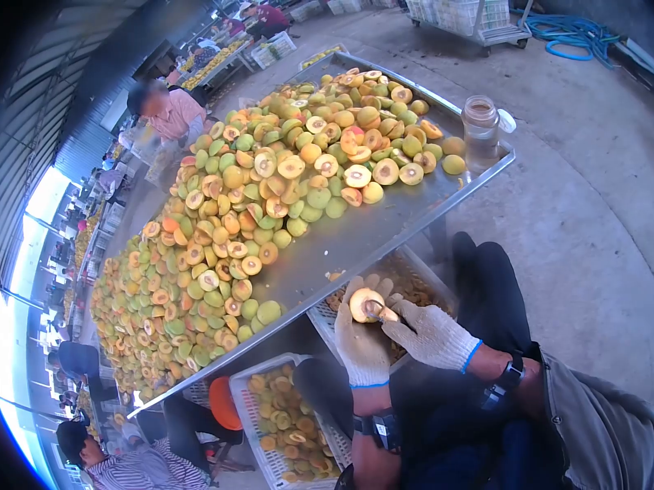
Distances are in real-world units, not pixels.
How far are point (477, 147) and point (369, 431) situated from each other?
0.600 m

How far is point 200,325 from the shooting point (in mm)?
698

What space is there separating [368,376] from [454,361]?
13.5 centimetres

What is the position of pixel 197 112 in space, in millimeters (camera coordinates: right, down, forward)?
(-863, -861, 1322)

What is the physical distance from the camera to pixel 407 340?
0.324 metres

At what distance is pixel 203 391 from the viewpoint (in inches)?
43.02

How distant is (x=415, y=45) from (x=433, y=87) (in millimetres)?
700

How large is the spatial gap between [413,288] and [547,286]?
1.845ft

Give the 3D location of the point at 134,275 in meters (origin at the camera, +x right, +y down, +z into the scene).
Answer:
(-0.773, 0.111, 0.779)

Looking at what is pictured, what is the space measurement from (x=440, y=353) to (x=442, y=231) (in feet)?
2.119

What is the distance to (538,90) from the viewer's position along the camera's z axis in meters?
0.923

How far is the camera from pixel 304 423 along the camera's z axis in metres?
0.715

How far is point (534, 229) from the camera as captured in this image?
78.5cm

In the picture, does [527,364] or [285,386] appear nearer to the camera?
[527,364]

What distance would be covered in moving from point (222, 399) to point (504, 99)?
89.85 inches

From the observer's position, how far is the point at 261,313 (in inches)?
25.88

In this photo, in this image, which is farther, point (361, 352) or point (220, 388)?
point (220, 388)

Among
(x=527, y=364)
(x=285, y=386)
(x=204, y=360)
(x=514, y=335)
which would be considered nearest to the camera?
(x=527, y=364)

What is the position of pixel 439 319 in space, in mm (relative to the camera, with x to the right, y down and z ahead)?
(157, 105, 319)

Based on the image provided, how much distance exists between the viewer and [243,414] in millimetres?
775

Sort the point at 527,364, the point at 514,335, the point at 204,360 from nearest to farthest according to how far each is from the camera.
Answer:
1. the point at 527,364
2. the point at 514,335
3. the point at 204,360

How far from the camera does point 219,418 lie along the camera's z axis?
3.009 ft
